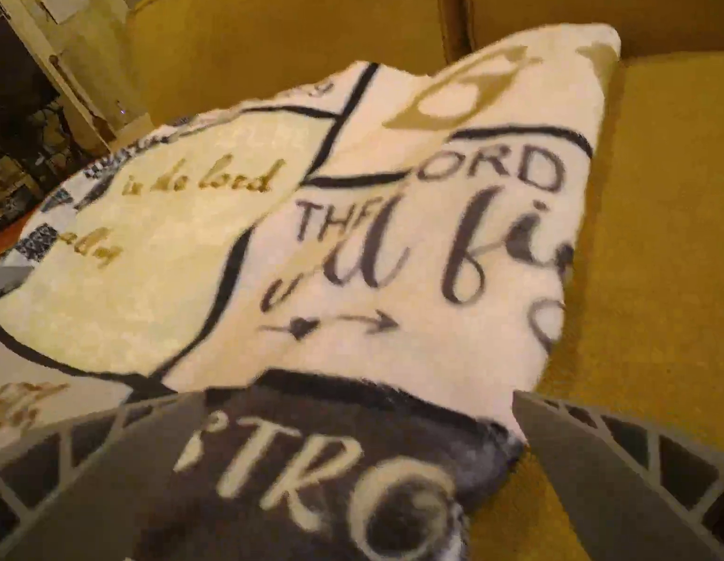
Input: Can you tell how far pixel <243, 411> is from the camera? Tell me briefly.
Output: Somewhere near 174 millimetres.
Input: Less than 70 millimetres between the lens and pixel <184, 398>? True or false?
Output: false
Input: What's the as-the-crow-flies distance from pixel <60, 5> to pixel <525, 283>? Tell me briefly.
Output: ~4042 millimetres
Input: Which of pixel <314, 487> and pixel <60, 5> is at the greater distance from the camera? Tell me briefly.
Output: Pixel <60, 5> is the more distant one.
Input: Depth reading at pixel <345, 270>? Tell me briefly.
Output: It's 227 millimetres away.
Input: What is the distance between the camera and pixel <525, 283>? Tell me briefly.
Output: It's 178 millimetres away.
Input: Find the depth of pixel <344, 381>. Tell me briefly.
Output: The depth is 169 millimetres.
